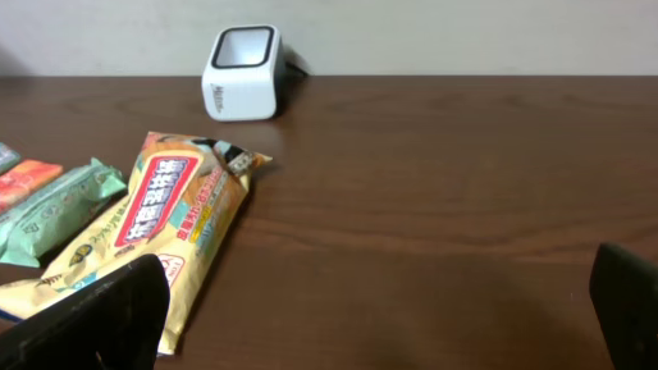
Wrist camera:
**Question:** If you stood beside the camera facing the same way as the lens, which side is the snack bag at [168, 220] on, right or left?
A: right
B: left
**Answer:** B

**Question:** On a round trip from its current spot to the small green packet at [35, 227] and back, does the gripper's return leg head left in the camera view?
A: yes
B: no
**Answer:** B

